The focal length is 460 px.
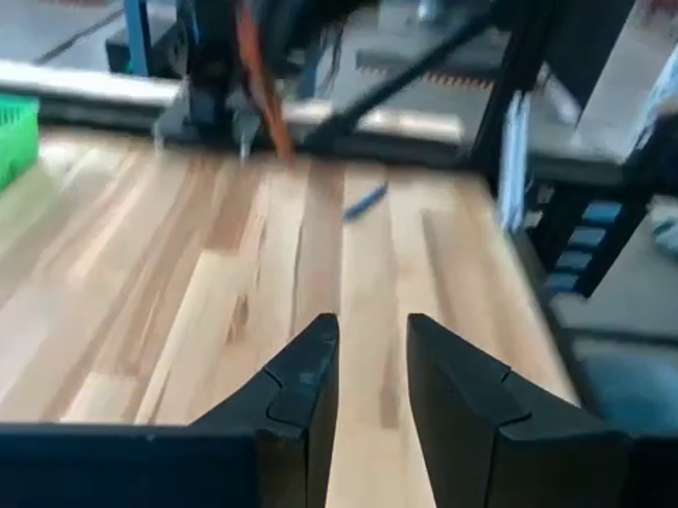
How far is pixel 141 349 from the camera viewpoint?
1.116ft

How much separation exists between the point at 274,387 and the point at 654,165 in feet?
2.320

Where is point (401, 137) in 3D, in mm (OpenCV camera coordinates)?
(88, -163, 644)

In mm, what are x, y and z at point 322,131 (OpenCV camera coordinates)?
(-21, -155, 581)

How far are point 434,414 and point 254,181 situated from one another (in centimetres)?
48.6

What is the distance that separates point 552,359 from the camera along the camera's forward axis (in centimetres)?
38.2

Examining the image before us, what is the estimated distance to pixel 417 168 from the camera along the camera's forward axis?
1.997ft

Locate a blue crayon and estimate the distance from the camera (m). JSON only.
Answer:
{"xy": [365, 201], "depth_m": 0.534}

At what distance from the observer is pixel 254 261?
1.414 ft

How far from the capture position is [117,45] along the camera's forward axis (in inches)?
74.92

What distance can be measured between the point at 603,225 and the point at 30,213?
69.3cm

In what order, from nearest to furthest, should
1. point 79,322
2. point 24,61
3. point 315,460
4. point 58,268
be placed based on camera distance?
point 315,460 < point 79,322 < point 58,268 < point 24,61

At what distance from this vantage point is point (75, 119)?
1.892 feet

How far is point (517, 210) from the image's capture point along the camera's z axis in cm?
53.0

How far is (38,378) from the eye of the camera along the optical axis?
0.310 m

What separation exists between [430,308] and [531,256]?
0.156 m

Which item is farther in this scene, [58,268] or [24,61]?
[24,61]

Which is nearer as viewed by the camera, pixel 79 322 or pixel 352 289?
pixel 79 322
